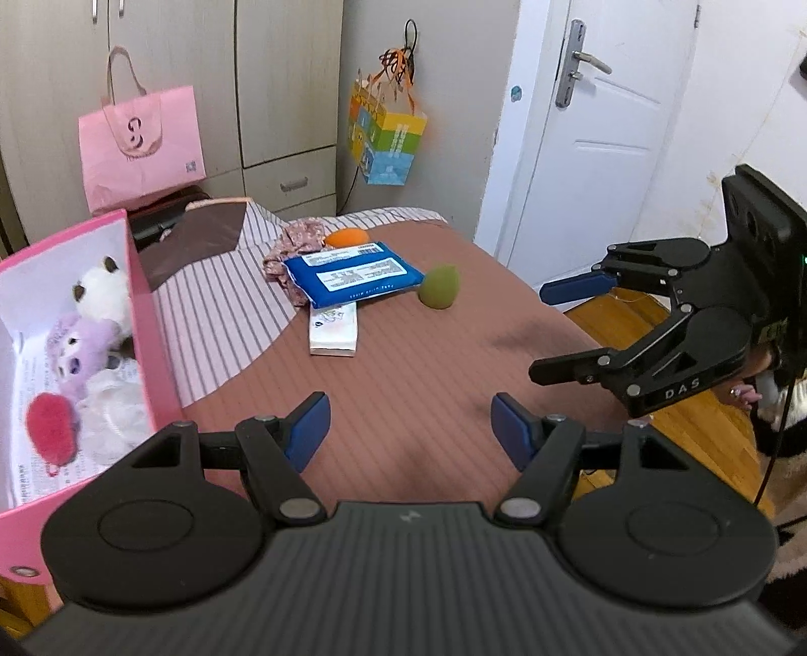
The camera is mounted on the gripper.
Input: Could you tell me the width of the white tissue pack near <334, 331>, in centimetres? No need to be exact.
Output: About 4 centimetres, judging by the image.
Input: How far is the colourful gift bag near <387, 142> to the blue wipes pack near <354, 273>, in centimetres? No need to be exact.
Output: It comes to 58 centimetres.
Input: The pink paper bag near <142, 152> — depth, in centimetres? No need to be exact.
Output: Around 67 centimetres.
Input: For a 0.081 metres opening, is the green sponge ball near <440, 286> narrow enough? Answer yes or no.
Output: yes
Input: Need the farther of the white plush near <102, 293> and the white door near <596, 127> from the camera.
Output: I'd go with the white door.
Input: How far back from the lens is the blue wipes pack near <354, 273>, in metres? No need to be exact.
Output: The depth is 0.37 metres.
